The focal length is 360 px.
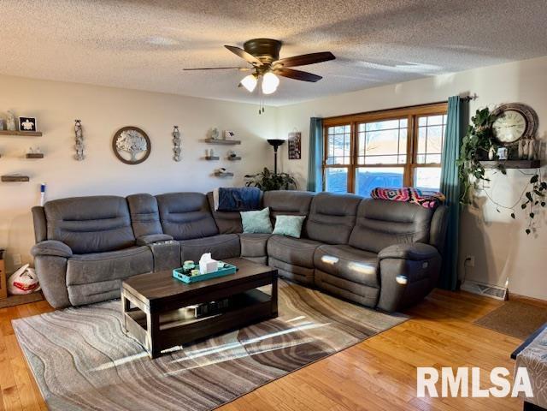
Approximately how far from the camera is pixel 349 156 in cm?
537

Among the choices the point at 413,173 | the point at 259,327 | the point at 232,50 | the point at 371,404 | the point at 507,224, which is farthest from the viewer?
the point at 413,173

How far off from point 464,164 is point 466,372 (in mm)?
2263

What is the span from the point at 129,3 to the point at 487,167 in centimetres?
362

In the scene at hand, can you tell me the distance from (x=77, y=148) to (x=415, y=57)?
13.2ft

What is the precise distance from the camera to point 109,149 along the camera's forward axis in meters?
4.80

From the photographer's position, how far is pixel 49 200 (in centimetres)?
434

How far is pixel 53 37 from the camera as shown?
2.84 meters

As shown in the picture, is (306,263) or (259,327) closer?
(259,327)

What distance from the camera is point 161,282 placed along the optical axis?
296cm

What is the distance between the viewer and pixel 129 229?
175 inches

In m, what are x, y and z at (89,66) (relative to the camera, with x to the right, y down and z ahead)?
(-1.89, -1.43, 3.73)

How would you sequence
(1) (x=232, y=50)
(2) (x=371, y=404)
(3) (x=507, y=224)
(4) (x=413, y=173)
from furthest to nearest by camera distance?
(4) (x=413, y=173) → (3) (x=507, y=224) → (1) (x=232, y=50) → (2) (x=371, y=404)

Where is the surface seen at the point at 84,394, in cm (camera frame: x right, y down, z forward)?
(-118, 117, 226)

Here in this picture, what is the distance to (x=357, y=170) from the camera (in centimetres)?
529

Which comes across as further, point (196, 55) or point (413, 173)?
point (413, 173)

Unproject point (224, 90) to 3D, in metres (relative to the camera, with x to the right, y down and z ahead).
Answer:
(-0.67, -1.57, 4.97)

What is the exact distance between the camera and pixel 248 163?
621cm

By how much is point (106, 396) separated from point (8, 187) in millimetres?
3106

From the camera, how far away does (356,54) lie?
335 centimetres

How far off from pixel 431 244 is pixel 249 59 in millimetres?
2532

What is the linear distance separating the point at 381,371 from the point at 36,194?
4226 millimetres

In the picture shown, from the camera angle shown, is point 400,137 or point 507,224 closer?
point 507,224
